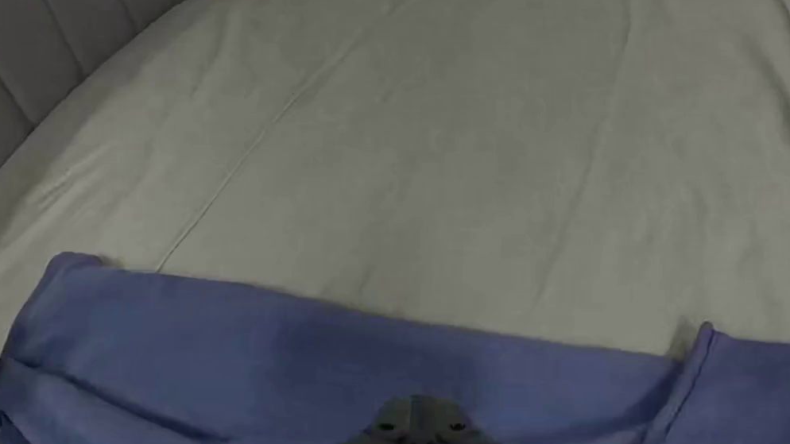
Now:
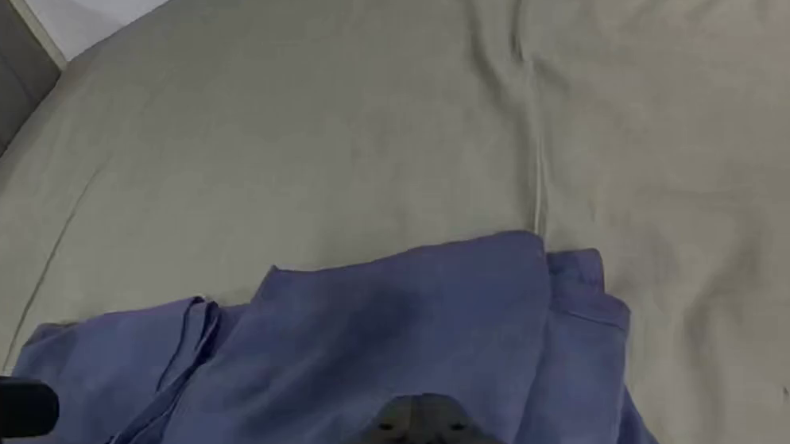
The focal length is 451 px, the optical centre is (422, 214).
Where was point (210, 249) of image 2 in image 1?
[524, 265]
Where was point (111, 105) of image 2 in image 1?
[303, 27]
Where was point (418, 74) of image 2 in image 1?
[741, 131]
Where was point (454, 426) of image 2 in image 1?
on the gripper
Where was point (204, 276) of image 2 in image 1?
[521, 299]
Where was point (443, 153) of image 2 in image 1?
out of view
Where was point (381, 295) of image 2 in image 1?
[772, 383]
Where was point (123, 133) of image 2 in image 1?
[333, 65]
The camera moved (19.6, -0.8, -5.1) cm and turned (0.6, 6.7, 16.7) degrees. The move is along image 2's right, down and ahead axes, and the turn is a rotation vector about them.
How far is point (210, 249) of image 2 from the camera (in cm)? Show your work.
Same point in image 1: (524, 265)
Lens distortion: too large to triangulate
Estimated depth ≈ 31.7 cm
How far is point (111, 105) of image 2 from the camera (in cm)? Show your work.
Same point in image 1: (303, 27)
Lens distortion: too large to triangulate
Estimated depth ≈ 58.0 cm
